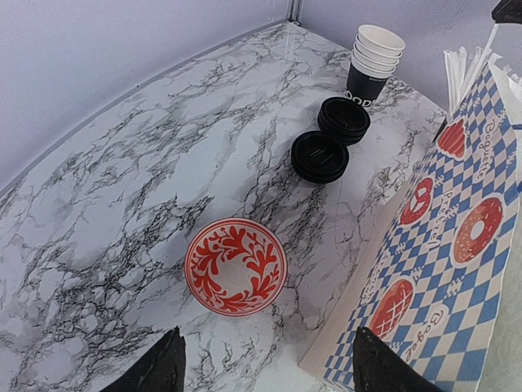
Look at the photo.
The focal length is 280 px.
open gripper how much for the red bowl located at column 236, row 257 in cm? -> Around 11.4 cm, I'd say.
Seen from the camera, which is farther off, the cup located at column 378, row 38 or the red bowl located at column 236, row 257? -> That would be the cup.
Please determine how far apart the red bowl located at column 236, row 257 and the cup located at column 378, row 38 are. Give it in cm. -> Somewhere around 43.4 cm.
